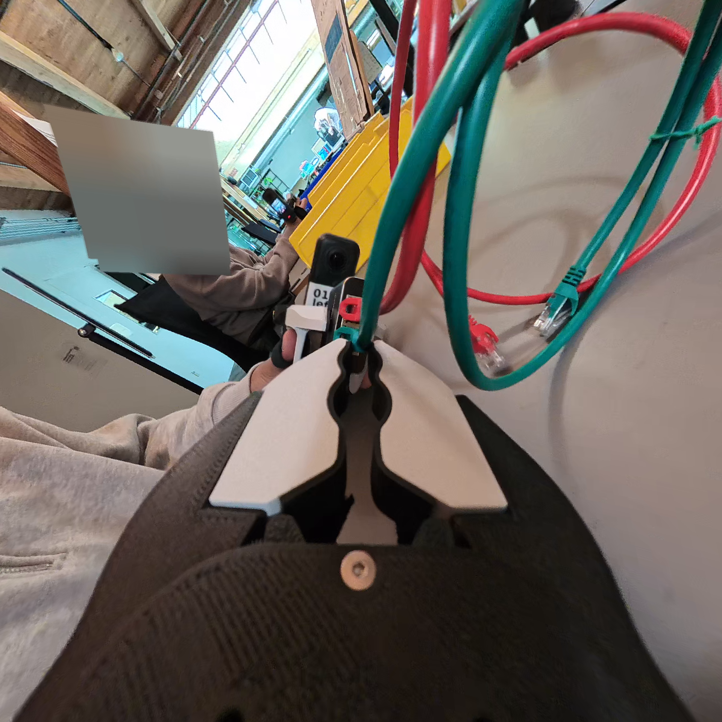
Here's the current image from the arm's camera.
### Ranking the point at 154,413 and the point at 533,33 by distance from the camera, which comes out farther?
the point at 154,413

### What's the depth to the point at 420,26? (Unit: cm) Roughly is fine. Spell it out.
six centimetres

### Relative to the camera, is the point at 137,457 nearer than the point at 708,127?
nope

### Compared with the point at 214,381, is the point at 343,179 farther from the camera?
nope

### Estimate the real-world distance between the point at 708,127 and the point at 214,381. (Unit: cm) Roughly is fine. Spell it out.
four hundred ninety centimetres

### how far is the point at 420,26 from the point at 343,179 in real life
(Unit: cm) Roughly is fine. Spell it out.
sixty-five centimetres

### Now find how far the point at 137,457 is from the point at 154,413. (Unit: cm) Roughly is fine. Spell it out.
four hundred thirty-three centimetres

